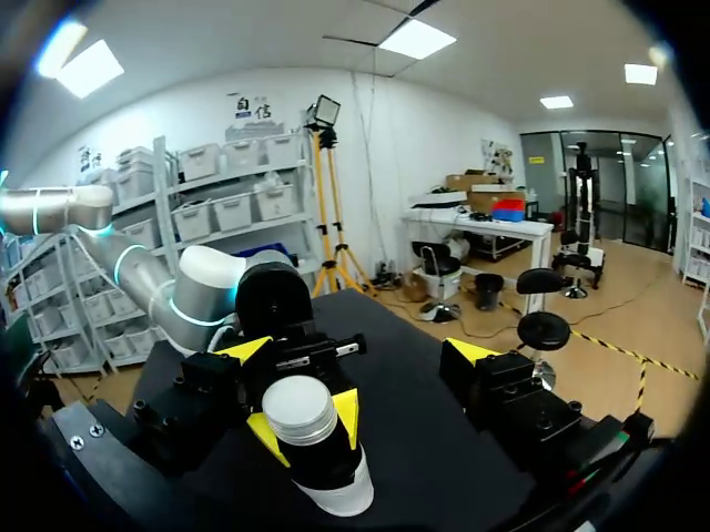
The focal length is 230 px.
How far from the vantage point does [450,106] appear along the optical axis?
2786 mm

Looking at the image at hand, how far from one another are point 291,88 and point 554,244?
429.9 cm

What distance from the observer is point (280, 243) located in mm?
2081

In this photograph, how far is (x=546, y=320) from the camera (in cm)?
92.1

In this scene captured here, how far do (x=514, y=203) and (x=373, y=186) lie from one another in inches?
58.00

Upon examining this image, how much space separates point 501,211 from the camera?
1.628 m

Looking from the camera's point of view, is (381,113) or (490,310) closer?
(490,310)

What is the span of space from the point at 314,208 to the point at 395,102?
6.084 ft

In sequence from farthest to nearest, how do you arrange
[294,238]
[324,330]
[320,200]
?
[294,238] → [320,200] → [324,330]

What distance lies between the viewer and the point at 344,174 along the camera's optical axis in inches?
90.44

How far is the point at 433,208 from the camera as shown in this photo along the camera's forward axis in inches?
83.61

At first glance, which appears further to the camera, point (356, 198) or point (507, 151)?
point (507, 151)

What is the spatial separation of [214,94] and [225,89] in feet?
0.408

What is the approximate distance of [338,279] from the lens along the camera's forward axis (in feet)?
7.712

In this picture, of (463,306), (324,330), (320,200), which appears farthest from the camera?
(463,306)

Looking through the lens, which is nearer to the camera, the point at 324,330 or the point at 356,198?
the point at 324,330

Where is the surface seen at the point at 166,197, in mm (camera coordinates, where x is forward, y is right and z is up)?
(1160, -1339, 445)

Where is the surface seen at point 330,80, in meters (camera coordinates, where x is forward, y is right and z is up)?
(1.991, -0.335, 2.004)

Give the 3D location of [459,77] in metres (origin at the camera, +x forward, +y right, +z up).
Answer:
(2.183, 1.331, 2.480)

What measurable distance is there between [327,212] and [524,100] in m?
3.865

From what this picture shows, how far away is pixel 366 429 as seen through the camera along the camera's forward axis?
0.862 feet

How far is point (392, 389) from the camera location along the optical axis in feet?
1.090

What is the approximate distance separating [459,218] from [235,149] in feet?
6.127
